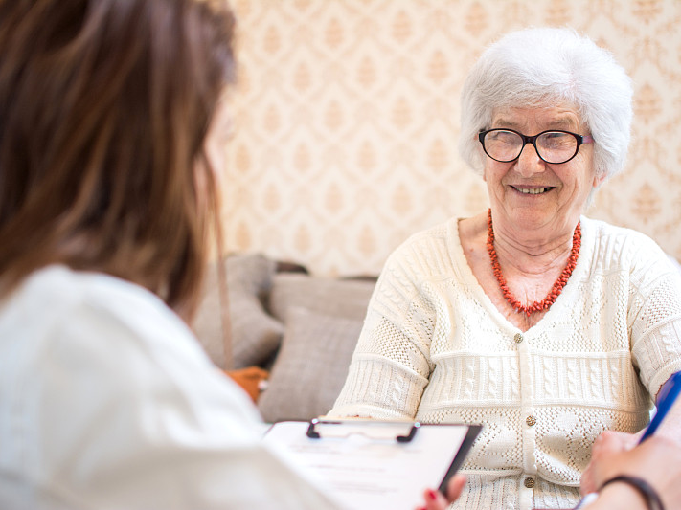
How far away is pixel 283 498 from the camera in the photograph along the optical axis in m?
0.58

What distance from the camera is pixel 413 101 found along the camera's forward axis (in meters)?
2.77

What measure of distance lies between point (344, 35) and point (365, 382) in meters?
1.88

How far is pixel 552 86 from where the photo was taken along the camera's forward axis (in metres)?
1.42

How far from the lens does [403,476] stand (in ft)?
2.63

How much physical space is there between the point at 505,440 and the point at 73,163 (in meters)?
0.99

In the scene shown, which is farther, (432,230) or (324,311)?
(324,311)

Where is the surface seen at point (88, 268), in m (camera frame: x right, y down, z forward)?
(-0.22, 0.01, 0.61)

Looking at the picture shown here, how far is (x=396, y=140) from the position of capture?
110 inches

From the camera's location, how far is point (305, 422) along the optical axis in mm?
1012

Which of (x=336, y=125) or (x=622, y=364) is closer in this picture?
(x=622, y=364)

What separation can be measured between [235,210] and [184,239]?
246 cm

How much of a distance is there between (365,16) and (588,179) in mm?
1601

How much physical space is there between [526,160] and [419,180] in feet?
4.43

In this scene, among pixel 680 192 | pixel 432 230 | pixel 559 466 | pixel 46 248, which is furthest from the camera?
pixel 680 192

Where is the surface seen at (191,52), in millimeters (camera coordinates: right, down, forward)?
(-139, -189, 652)

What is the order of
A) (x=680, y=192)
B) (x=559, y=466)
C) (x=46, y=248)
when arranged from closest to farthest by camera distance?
(x=46, y=248) → (x=559, y=466) → (x=680, y=192)

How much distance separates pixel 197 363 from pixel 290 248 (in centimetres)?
246

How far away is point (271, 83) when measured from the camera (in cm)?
300

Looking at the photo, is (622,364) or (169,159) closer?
(169,159)

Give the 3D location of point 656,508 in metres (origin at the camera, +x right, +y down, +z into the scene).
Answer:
(0.37, 0.29, 0.80)

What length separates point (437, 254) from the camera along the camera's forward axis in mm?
1532

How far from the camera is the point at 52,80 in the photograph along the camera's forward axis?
619 millimetres
